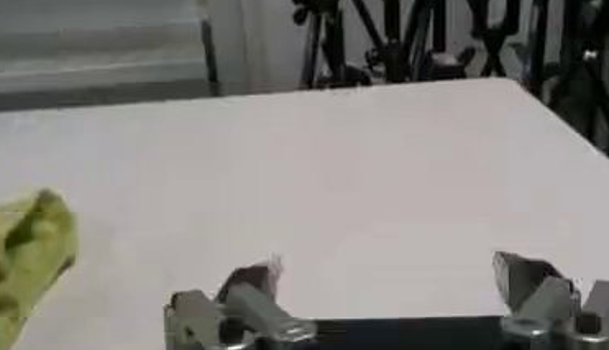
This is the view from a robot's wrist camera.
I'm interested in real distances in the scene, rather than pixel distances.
(1) What's the straight distance from pixel (x=158, y=115) over to pixel (x=563, y=163)?
Solution: 47.5 cm
(2) Can you tell how far pixel (x=563, y=163) is from the camera?
Solution: 47.9 cm
(3) How far are pixel (x=327, y=158) and pixel (x=207, y=35) from each other?
Solution: 59.3 cm
(4) Range to pixel (x=296, y=84)?
Solution: 171.0 cm
